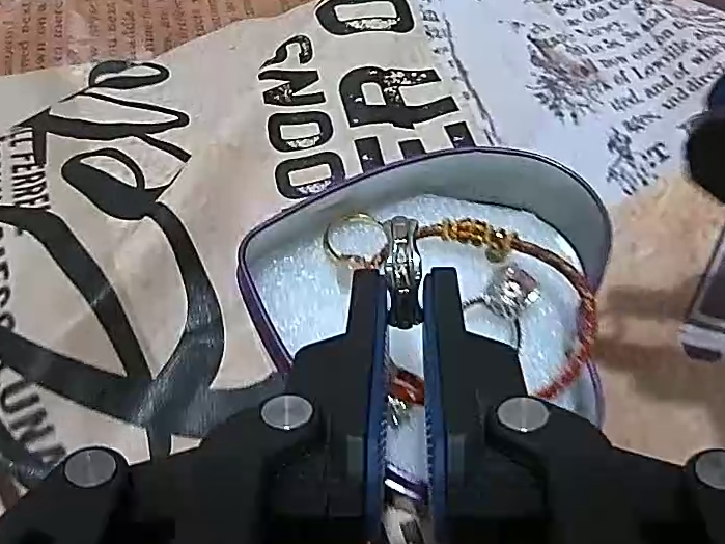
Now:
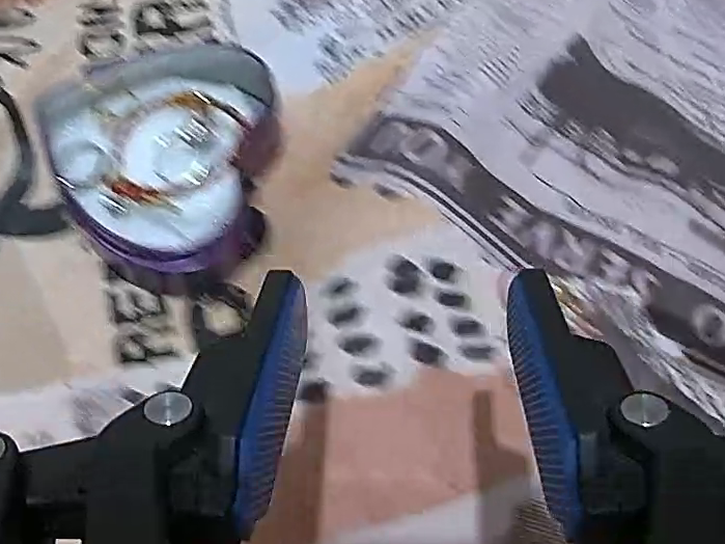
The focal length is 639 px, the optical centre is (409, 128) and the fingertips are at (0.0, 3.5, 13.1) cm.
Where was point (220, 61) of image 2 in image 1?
[507, 176]
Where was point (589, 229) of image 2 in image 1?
out of view
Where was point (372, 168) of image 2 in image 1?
out of view
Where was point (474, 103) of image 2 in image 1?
out of view
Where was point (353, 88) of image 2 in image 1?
[671, 208]
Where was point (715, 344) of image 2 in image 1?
out of view
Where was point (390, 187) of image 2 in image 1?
out of view
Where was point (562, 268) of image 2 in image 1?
out of view
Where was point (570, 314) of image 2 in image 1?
out of view
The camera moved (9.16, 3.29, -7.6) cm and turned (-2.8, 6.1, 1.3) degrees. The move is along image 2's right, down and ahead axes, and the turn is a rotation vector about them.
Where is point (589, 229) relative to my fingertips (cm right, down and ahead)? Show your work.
Match in image 1: out of view, so can't triangulate
Depth: about 22.5 cm
Right of the camera: about 6.6 cm
Down from the camera: about 3.7 cm
Offset = (right, down, depth) - fingertips = (6.6, 3.7, 22.5) - (0.0, 3.5, 13.1) = (6.6, 0.2, 9.4) cm
Between the fingers? no
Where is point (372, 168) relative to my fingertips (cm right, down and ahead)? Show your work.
Match in image 1: out of view, so can't triangulate
Depth: about 23.9 cm
Right of the camera = (x - centre x) * depth / focal length = (372 - 409) * 23.9 / 639 = -1.4 cm
Down from the camera = (y - centre y) * depth / focal length = (168 - 128) * 23.9 / 639 = 1.5 cm
Offset = (right, down, depth) - fingertips = (-1.4, 1.5, 23.9) - (0.0, 3.5, 13.1) = (-1.4, -2.0, 10.8) cm
Between the fingers? no
